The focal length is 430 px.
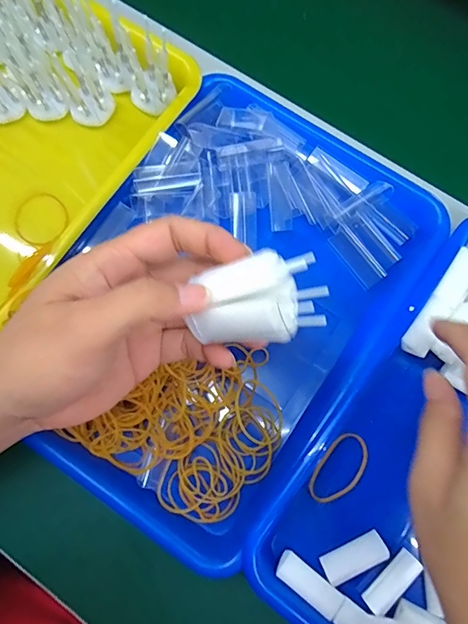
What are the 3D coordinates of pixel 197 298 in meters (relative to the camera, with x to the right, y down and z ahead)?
(-0.019, -0.007, 0.223)

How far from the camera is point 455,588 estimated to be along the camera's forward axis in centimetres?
19.4

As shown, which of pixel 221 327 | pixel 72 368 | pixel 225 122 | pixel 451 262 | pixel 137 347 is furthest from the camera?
pixel 225 122

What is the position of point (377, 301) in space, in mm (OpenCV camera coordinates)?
(115, -8, 343)

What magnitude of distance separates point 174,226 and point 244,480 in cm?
19.4

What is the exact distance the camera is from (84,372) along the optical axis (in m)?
0.21

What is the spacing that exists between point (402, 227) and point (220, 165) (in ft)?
0.52

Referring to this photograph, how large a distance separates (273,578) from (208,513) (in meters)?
0.06

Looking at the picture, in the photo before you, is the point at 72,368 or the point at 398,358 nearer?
the point at 72,368

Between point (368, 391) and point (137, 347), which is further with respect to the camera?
point (368, 391)

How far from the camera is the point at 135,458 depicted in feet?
1.05

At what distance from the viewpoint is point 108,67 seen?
37.8cm

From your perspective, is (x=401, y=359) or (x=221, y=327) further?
(x=401, y=359)

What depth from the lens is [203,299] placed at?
0.22 meters

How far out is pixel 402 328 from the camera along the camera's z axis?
0.32 m

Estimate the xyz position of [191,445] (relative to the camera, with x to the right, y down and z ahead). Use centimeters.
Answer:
(-3.1, 9.7, 31.1)

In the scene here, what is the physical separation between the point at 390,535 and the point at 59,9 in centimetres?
51.0

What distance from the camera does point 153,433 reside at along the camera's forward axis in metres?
0.32

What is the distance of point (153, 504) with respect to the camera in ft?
1.03

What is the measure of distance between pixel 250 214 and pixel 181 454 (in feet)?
0.66

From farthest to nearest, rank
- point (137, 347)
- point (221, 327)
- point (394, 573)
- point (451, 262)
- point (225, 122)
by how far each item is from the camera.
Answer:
point (225, 122) → point (451, 262) → point (394, 573) → point (137, 347) → point (221, 327)

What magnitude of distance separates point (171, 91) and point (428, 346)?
0.30 m

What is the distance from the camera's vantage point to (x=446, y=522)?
0.20 metres
